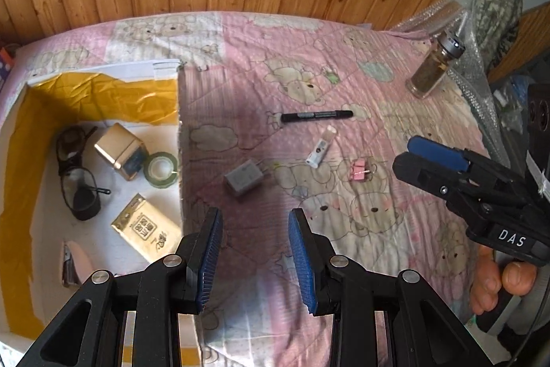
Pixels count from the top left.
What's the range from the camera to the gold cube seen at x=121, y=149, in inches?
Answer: About 10.1 in
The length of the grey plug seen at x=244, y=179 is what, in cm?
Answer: About 4.7 cm
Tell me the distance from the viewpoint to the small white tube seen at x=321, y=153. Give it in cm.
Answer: About 34.7 cm
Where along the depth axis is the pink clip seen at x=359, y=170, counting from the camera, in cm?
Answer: About 34.6 cm
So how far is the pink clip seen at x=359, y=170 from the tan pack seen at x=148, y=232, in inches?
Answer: About 11.9 in
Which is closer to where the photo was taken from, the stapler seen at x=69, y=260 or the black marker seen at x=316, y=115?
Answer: The stapler
